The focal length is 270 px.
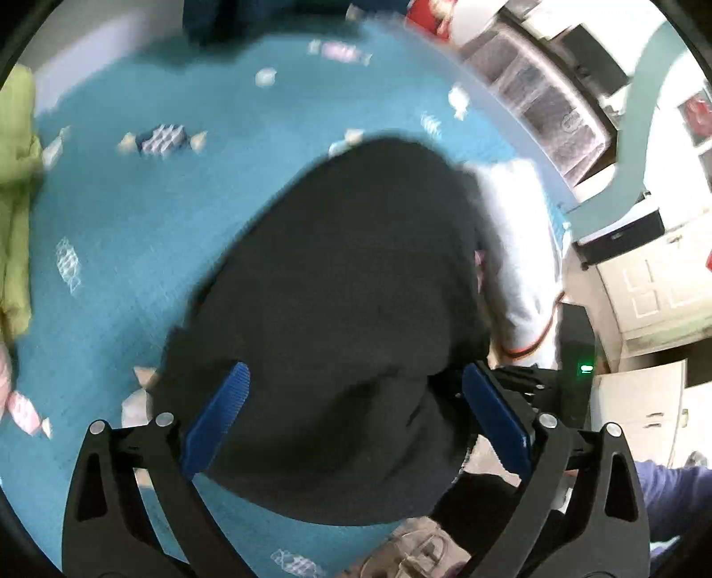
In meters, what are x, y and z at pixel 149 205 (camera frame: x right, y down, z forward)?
(-0.305, -0.121, 0.304)

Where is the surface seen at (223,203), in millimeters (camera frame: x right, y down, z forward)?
(-189, -119, 344)

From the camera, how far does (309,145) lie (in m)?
0.418

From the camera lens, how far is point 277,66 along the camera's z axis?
1.496ft

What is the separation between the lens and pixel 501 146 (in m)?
0.638

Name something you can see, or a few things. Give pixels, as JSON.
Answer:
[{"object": "bulky black fleece garment", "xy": [338, 311]}]

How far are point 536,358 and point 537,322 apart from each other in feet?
0.163

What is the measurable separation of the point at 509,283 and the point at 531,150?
0.654 m

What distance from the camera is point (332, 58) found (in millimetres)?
523

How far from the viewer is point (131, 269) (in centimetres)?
27.6

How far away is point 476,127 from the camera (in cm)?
62.1

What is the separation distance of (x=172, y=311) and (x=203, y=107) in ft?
1.247

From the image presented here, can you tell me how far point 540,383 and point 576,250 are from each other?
221.6 cm

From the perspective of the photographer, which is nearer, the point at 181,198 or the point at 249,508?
the point at 249,508

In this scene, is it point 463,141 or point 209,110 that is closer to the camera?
point 209,110

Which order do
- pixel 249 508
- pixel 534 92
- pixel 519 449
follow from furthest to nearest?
1. pixel 534 92
2. pixel 249 508
3. pixel 519 449

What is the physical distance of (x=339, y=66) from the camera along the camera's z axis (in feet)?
1.707

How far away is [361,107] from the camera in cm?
48.9
